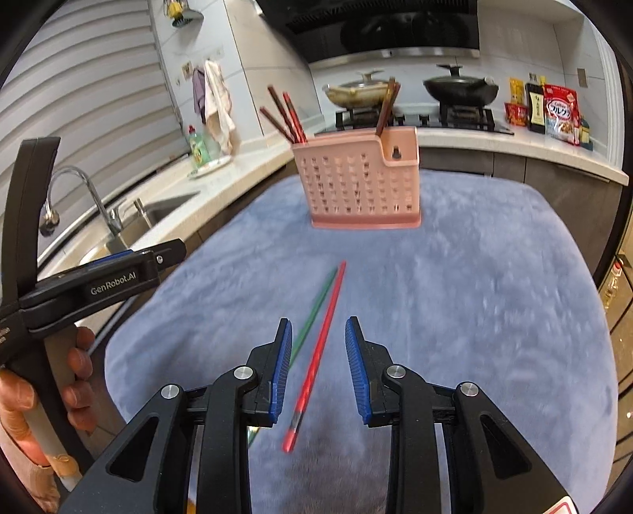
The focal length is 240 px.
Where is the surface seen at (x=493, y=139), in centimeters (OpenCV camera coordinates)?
(52.1, -37.4, 51.5)

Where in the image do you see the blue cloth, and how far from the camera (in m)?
(455, 285), 0.254 m

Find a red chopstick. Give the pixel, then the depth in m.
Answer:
[317, 356], 0.226 m

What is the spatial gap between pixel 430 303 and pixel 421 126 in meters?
0.719

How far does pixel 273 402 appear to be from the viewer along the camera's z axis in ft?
0.216

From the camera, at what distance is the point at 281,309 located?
0.288 meters

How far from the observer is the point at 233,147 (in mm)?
915

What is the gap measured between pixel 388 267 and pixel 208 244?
354 mm

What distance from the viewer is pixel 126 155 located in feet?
2.386

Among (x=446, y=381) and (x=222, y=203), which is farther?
(x=222, y=203)

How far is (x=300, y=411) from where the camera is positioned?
18.5 cm

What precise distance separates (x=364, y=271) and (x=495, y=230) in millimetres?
226

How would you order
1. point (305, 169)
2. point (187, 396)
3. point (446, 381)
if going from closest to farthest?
point (187, 396), point (446, 381), point (305, 169)

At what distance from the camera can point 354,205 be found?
363 mm

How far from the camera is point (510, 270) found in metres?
0.244

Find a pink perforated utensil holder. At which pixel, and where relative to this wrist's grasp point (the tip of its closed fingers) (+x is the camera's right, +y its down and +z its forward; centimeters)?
(362, 186), offset (6.3, -15.1, 20.8)

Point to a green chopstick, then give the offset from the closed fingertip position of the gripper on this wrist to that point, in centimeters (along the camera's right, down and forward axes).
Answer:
(313,312), offset (-0.7, 1.7, 14.4)

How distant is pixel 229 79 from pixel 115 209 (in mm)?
658

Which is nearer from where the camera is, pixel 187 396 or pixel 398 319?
pixel 187 396

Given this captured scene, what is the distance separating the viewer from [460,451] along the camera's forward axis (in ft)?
0.150

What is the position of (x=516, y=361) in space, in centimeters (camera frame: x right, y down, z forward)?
(18.9, 9.1, 16.2)
